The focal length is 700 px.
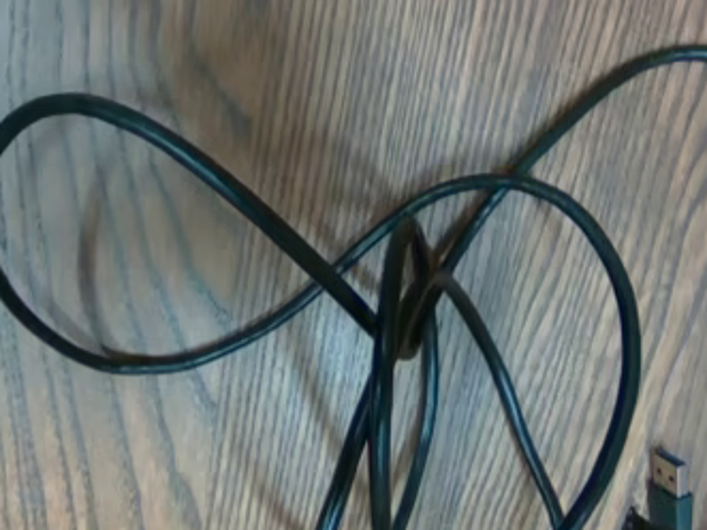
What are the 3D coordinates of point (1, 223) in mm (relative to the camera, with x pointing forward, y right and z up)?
(208, -110, 13)

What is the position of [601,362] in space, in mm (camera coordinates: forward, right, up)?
(253, 87, -35)

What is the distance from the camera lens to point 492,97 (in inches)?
8.95

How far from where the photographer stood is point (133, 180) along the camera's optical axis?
21.2 centimetres

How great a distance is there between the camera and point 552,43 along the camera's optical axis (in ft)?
0.75

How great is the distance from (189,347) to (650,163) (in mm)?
164

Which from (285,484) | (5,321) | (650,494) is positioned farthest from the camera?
(650,494)

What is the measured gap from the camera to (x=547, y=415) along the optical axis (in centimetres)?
25.3

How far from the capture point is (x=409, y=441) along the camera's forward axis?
246 mm

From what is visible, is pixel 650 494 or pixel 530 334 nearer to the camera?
pixel 530 334

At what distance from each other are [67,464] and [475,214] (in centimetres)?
16.1

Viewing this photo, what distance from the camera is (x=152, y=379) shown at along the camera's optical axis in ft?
0.74

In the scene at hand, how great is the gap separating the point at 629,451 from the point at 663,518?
31 mm

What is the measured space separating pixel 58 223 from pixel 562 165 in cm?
16.3

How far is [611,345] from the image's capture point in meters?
0.25

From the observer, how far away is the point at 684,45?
235 mm

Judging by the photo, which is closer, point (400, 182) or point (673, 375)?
point (400, 182)

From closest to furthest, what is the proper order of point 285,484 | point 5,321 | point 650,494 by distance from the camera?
1. point 5,321
2. point 285,484
3. point 650,494

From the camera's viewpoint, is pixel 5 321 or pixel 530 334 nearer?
pixel 5 321

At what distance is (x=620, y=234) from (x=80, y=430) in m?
0.19

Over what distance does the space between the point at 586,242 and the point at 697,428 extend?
0.284 feet

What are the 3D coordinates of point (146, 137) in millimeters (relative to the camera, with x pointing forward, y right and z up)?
(209, -63, 39)

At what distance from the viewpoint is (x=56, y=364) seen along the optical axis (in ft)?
0.72
